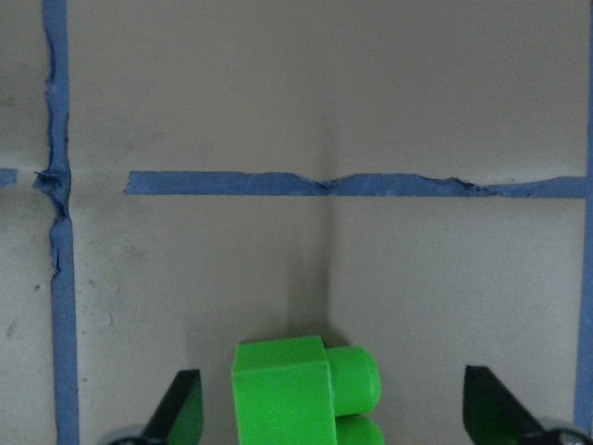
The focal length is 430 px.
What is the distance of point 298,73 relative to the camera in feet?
0.61

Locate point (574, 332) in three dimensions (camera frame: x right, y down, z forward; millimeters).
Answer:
(132, 52, 204)

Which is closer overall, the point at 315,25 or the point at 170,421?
the point at 170,421

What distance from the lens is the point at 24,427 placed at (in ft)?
0.63

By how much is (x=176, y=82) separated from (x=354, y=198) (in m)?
0.09

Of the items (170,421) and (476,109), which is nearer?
(170,421)

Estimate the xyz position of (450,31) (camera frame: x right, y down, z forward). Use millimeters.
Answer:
(67, -84, 189)

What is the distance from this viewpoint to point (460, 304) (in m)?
0.20

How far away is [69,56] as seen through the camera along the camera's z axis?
0.18 metres

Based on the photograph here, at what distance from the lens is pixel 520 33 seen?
0.628 feet

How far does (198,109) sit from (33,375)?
13.8cm

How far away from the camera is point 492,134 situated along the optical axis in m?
0.19

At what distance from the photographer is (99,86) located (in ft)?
0.60

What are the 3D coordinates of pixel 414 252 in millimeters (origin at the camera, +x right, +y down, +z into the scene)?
(53, 14, 196)

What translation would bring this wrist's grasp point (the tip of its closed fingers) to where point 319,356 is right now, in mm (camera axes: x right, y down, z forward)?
(-4, -4, 11)

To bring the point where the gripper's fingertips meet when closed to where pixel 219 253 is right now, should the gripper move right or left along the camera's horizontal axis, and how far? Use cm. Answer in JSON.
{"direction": "left", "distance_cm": 4.7}

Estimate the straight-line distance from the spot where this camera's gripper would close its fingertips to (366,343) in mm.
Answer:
43

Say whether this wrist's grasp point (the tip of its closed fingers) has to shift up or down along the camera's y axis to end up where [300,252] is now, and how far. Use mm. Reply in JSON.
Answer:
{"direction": "up", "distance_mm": 44}

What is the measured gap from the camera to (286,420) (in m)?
0.17

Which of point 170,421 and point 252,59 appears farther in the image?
point 252,59

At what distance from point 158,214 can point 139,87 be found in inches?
2.15

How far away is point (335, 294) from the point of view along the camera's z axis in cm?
19.6

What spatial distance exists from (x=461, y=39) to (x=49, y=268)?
0.21 metres

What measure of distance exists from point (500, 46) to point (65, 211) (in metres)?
0.20

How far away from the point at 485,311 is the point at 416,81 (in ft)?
0.36
